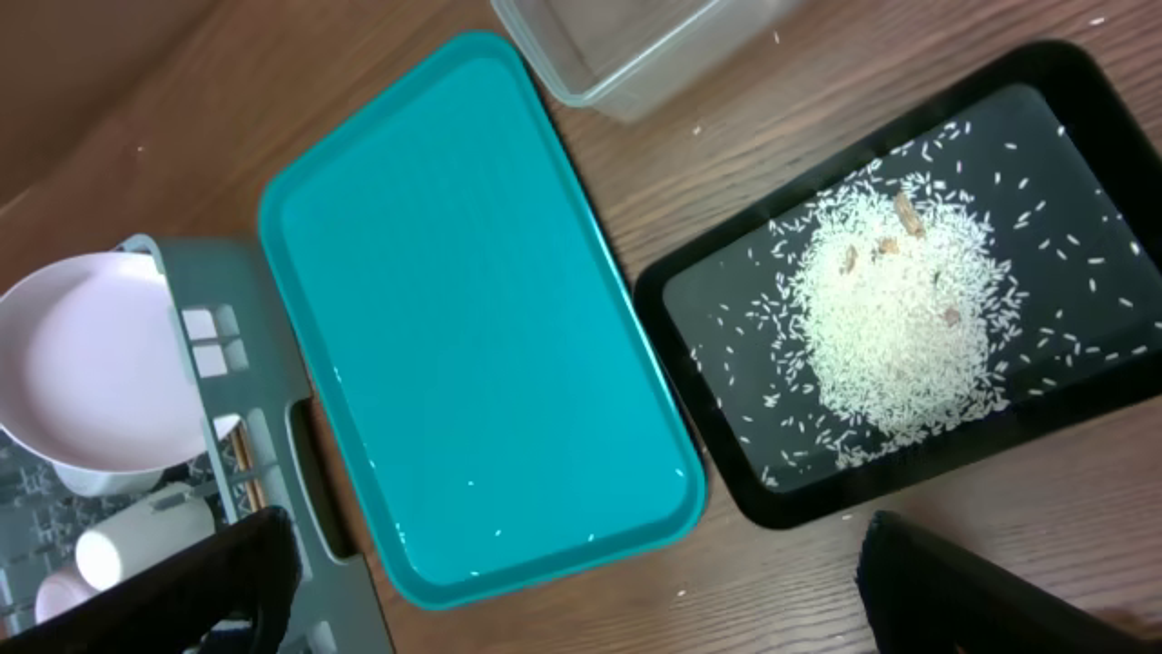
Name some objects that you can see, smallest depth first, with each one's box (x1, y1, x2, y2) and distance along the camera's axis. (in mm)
- black tray: [634, 42, 1162, 529], 326 mm
- teal tray: [260, 33, 706, 609], 478 mm
- white cup: [76, 483, 214, 590], 514 mm
- gray dish rack: [0, 236, 392, 654], 514 mm

